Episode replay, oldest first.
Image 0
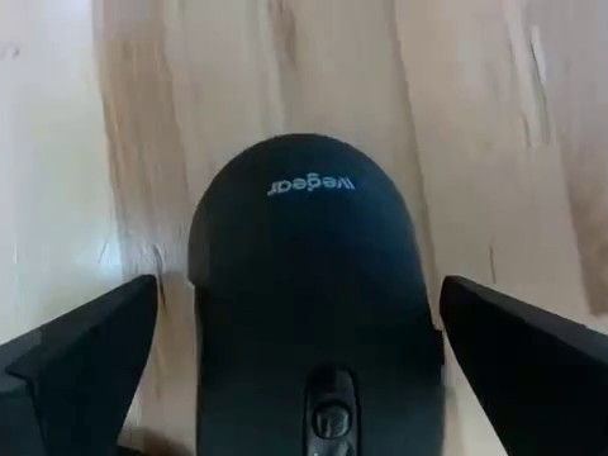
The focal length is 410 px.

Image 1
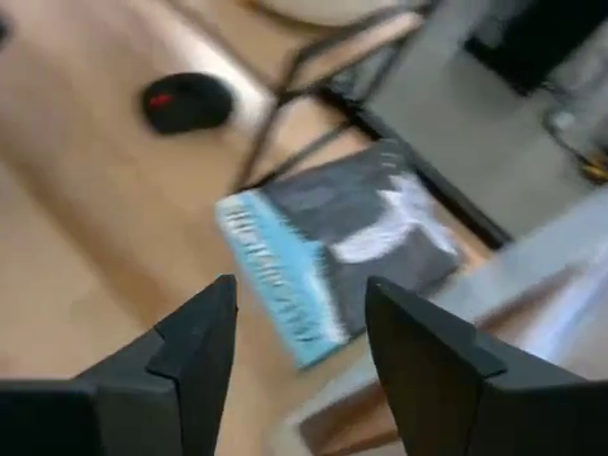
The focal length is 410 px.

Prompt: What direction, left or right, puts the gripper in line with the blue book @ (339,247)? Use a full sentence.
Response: To center on the blue book @ (339,247), the arm must translate right.

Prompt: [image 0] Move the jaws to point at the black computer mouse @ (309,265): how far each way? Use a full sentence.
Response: Depth aside, aligning with the black computer mouse @ (309,265) needs a move of 0.1 inches left and 0.6 inches up.

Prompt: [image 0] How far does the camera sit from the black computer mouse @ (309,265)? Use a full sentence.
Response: From the lens, the black computer mouse @ (309,265) is about 3.6 inches away.

